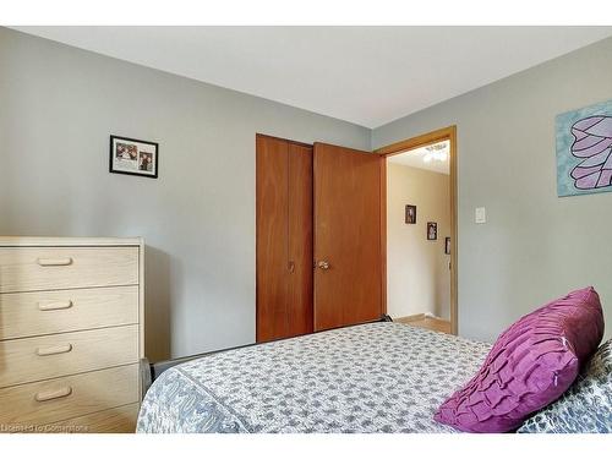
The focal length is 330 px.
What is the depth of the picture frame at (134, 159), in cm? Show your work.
Edges: (109, 156), (158, 156)
True size: about 32.6 cm
Size in the image = 158 - 109 = 49 px
Depth = focal length * true size / size in the image = 330 * 32.6 / 49 = 219.6 cm
